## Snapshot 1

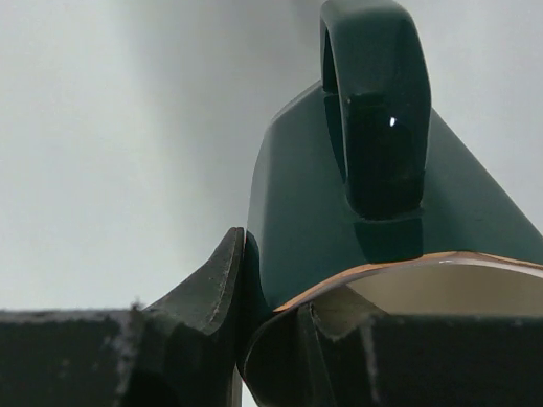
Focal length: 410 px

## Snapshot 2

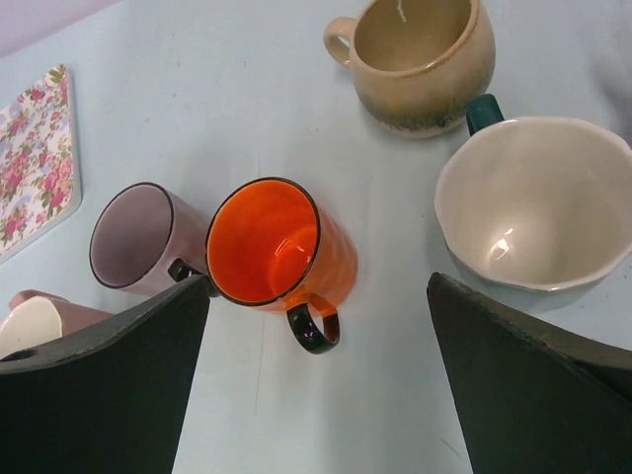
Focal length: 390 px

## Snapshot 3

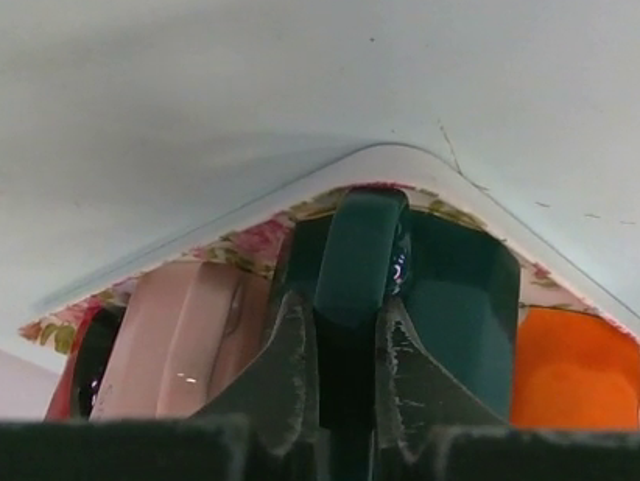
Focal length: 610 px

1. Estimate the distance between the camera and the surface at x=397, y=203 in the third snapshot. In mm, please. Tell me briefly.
Its depth is about 142mm.
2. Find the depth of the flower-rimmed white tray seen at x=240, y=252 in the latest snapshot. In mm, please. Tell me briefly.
Around 220mm.
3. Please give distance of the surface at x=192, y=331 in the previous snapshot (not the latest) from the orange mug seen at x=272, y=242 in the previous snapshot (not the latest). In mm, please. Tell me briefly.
Roughly 188mm.
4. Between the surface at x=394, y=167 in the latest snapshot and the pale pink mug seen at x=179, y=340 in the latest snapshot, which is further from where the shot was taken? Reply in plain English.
Looks like the pale pink mug seen at x=179, y=340 in the latest snapshot.
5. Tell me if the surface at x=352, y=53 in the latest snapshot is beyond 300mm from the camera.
no
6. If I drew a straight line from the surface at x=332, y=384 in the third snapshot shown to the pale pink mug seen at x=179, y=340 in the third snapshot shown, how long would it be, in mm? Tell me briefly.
That's roughly 98mm.
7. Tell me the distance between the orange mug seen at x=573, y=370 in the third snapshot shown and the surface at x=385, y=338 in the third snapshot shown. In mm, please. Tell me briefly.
Estimated: 138mm.
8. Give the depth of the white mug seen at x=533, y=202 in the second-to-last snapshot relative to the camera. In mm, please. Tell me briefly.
I'd say 224mm.
